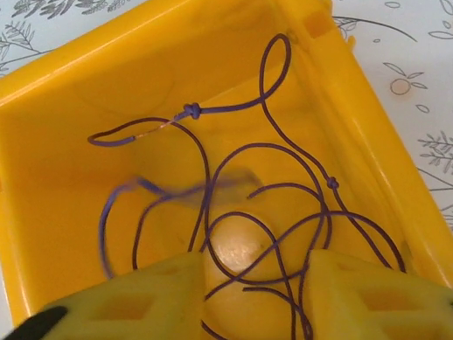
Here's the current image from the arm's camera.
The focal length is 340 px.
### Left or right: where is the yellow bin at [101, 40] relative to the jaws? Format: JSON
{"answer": "left"}

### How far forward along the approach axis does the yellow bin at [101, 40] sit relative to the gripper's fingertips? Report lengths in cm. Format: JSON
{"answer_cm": 4.2}

